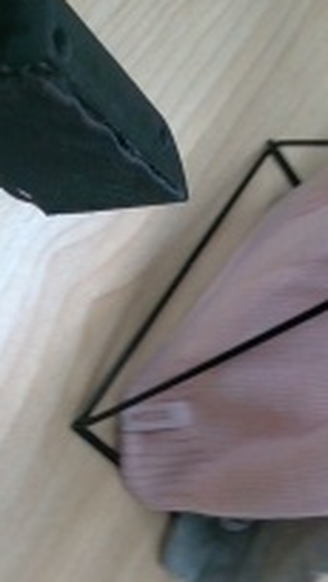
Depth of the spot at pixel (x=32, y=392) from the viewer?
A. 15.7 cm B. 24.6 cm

B. 24.6 cm

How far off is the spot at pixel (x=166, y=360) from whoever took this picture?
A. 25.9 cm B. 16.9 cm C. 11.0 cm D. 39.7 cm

A. 25.9 cm

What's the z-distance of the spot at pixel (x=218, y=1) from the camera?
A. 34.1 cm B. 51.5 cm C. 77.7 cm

A. 34.1 cm

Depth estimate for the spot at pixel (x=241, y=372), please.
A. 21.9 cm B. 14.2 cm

A. 21.9 cm

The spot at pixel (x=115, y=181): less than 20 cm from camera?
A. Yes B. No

A. Yes

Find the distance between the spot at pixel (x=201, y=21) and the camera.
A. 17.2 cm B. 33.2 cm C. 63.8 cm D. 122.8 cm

B. 33.2 cm

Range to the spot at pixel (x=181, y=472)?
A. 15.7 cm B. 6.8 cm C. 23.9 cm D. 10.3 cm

C. 23.9 cm

